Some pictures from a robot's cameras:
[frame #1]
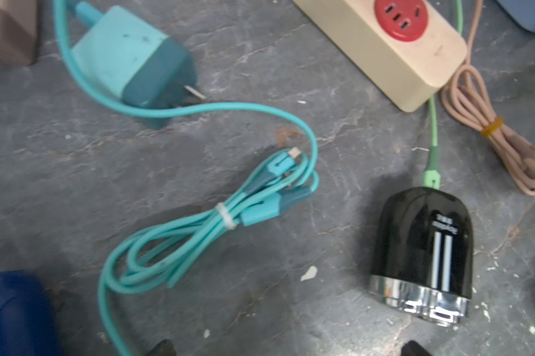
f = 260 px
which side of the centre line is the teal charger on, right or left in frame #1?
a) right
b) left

b

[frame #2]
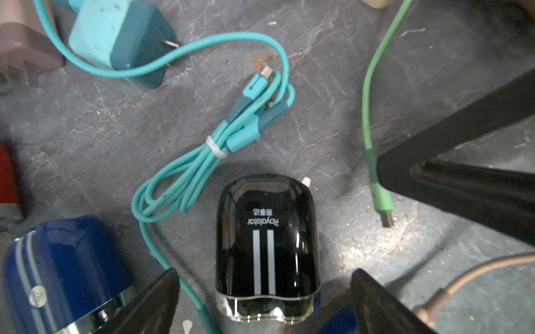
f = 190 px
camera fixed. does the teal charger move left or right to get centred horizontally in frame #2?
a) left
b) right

b

